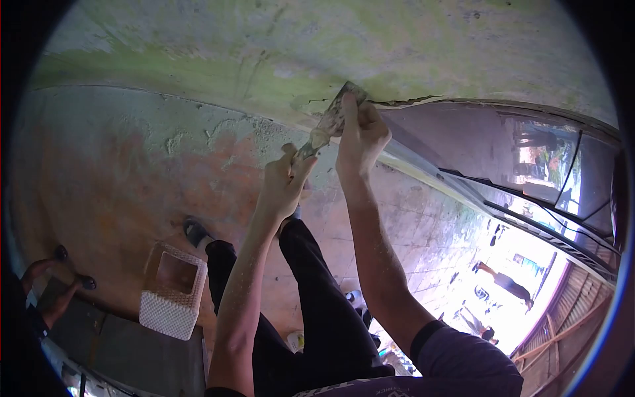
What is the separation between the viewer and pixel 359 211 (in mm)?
300

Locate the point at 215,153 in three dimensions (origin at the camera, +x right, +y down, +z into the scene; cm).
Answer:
(-46.9, -21.4, 83.3)

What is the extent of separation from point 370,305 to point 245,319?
0.222m

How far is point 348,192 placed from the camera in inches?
11.74

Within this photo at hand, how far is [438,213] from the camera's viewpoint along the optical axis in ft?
5.489

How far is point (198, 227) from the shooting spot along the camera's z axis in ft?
2.772

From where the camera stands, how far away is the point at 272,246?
1096mm

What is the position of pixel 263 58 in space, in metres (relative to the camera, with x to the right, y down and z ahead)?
(-0.079, -0.206, 0.235)

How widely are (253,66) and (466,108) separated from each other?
0.341m

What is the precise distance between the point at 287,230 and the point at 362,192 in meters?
0.708

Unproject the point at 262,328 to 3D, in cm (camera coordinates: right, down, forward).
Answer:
(-18.4, 42.4, 55.7)

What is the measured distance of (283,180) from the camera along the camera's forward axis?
0.300m

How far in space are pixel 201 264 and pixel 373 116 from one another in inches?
40.37

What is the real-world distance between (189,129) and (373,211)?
0.861 m

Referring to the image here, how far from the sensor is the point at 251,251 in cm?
29.7

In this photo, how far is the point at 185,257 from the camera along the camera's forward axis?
840 millimetres

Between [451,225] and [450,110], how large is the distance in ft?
6.799

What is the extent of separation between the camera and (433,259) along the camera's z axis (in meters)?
1.922
